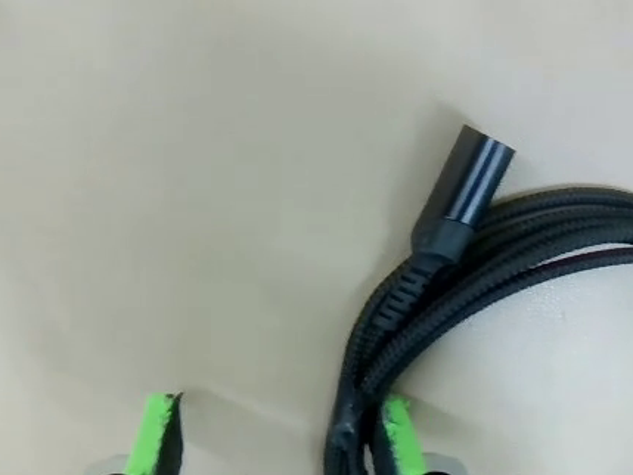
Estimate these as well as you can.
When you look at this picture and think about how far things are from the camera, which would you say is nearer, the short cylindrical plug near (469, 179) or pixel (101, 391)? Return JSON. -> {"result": "short cylindrical plug near (469, 179)"}
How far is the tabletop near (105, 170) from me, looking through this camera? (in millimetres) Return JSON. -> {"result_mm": 138}
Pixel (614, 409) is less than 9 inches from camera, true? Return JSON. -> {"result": true}
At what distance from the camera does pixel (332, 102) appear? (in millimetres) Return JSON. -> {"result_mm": 132}
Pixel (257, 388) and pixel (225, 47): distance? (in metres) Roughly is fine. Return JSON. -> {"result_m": 0.10}
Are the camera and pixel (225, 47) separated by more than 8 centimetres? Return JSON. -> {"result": true}
